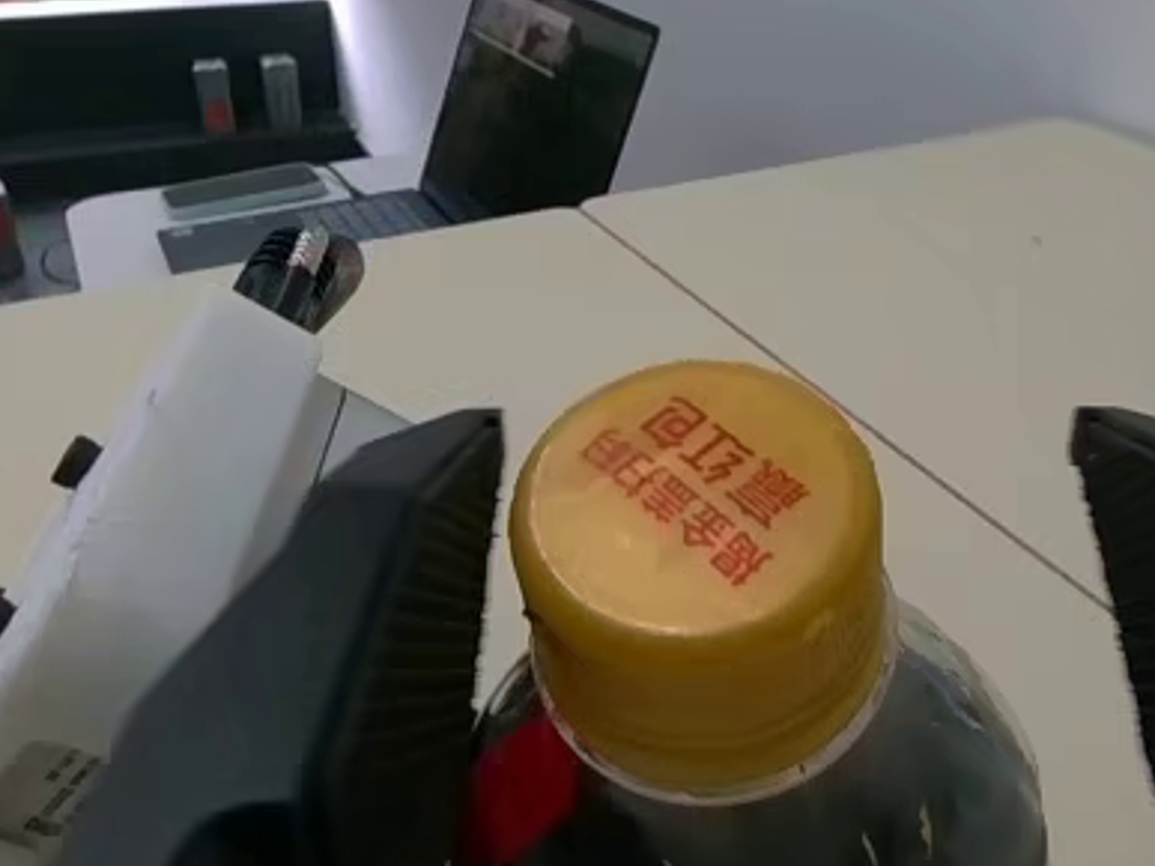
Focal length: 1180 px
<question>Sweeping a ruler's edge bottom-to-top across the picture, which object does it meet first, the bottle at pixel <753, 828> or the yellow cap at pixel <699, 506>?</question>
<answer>the bottle</answer>
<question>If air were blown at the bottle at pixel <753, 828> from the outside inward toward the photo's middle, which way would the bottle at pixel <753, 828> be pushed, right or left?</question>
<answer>left</answer>
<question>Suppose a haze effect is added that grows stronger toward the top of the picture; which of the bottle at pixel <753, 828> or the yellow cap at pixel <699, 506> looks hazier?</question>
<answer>the yellow cap</answer>
